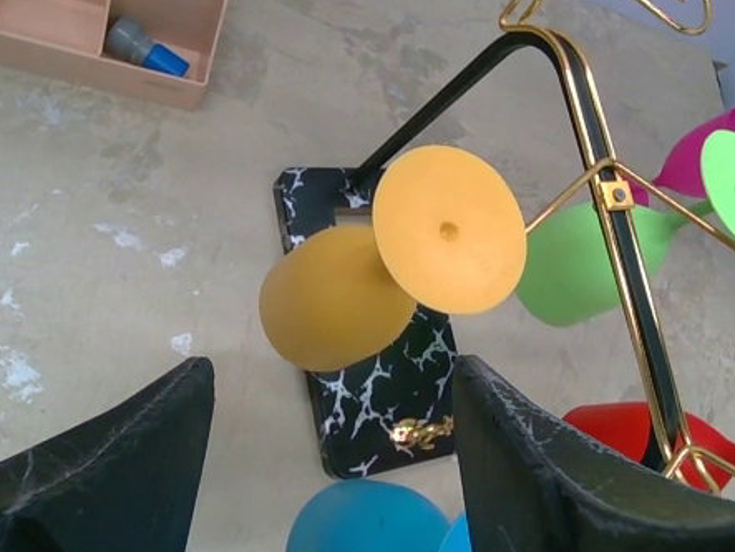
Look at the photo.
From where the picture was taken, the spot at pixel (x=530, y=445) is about 9.2 cm away.
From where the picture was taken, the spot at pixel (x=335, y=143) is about 61.1 cm away.
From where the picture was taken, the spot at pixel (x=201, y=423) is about 13.4 cm away.
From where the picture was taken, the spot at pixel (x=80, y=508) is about 7.6 cm away.
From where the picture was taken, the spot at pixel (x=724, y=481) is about 30.6 cm away.
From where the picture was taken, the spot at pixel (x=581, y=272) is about 44.1 cm away.
